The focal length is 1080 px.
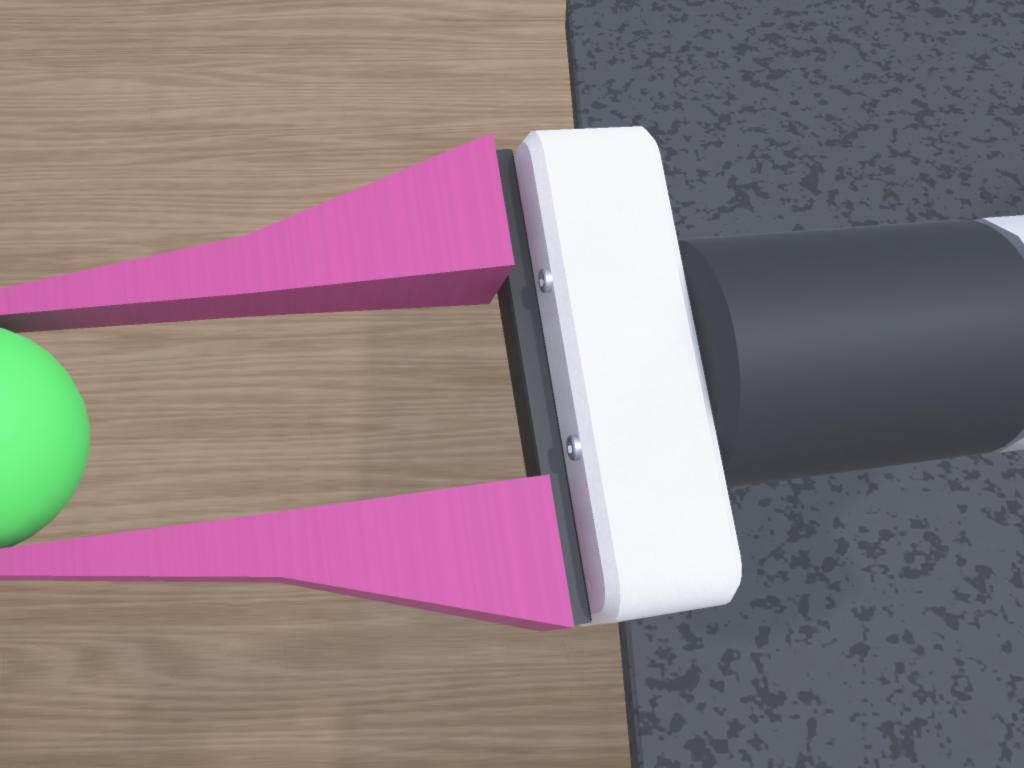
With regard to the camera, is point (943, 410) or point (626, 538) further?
point (943, 410)

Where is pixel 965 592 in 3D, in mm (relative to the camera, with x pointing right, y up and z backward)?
(198, -91, -473)

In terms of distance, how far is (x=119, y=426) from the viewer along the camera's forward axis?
1276 millimetres

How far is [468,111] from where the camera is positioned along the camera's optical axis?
161.6 cm

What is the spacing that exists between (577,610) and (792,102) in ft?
1.759

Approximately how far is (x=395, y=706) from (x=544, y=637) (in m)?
0.166

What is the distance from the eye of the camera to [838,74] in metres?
0.688

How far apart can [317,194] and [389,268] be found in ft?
4.405

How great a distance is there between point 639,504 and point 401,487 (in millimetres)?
1037

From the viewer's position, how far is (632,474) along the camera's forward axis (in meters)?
0.204

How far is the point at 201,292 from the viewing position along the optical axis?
206 millimetres

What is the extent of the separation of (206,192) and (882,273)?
1.409 m

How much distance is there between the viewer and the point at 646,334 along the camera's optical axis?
21.2 cm

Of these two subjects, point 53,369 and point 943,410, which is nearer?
point 53,369

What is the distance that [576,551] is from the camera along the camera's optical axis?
0.696ft

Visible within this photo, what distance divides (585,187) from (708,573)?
0.079m

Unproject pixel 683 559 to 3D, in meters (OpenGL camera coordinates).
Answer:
(0.032, -0.033, -0.202)

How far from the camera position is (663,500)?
204 mm

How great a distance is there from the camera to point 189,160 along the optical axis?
155.3 centimetres

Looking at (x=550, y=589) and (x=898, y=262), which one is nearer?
(x=550, y=589)

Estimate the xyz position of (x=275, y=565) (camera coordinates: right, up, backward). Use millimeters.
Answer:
(-43, -33, -197)
